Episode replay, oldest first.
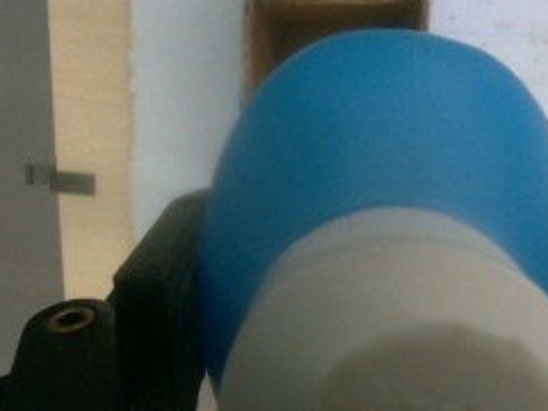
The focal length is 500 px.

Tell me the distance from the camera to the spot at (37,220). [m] Approximately 1.178 m.
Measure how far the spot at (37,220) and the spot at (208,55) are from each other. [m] Approximately 0.897 m.
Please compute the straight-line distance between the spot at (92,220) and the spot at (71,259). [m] Approximately 0.048 m.
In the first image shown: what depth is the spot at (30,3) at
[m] Approximately 1.071 m.
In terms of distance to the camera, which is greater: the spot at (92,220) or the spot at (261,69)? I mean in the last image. The spot at (92,220).
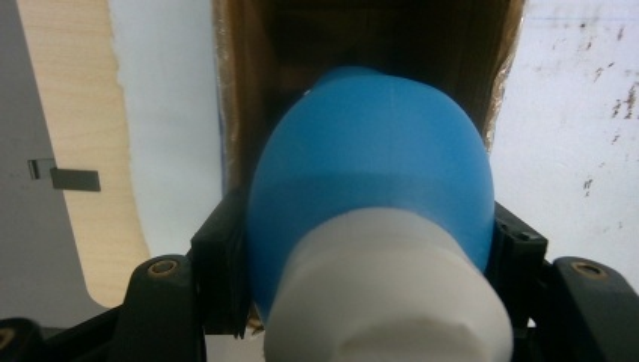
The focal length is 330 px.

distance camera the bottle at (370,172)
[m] Approximately 0.070 m.
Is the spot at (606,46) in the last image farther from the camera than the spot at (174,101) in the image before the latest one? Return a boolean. False
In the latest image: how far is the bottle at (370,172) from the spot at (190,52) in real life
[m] Approximately 0.249 m.
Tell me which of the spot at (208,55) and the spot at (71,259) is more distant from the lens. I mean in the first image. The spot at (71,259).
